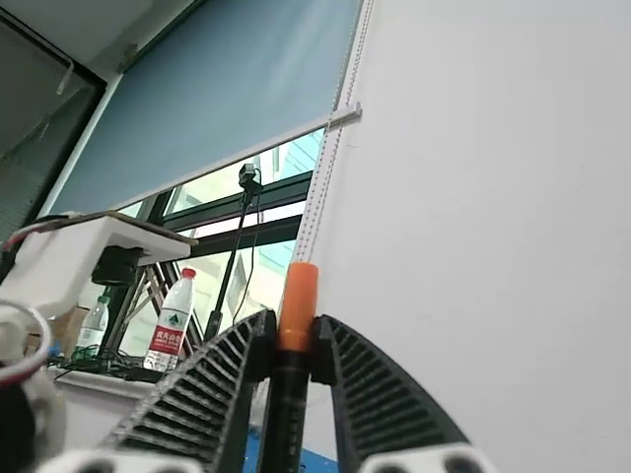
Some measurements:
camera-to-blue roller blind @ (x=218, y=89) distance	1456 mm.
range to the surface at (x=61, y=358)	1263 mm.
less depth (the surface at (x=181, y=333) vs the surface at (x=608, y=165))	The surface at (x=608, y=165).
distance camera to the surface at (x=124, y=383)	858 mm.
